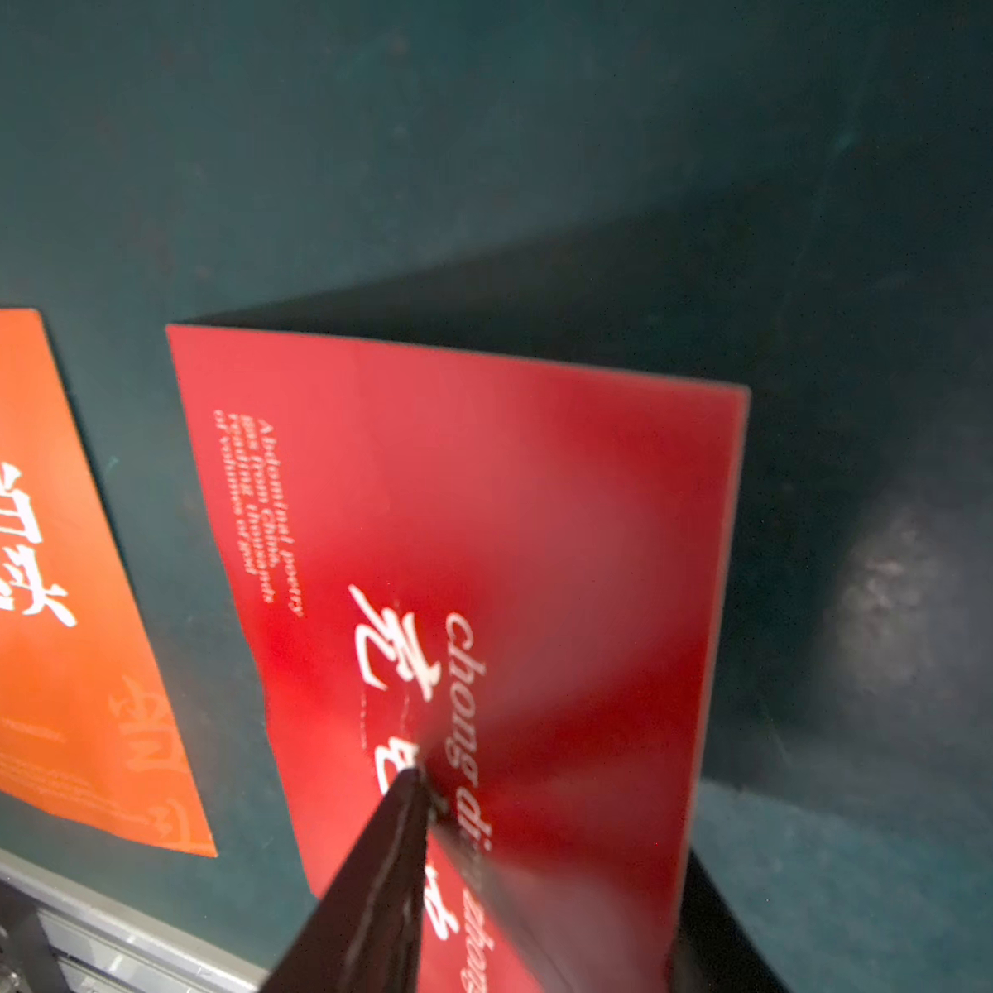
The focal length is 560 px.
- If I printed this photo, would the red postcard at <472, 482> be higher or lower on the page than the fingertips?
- higher
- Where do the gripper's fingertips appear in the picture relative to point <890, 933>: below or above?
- above
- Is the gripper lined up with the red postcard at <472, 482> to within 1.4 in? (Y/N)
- N
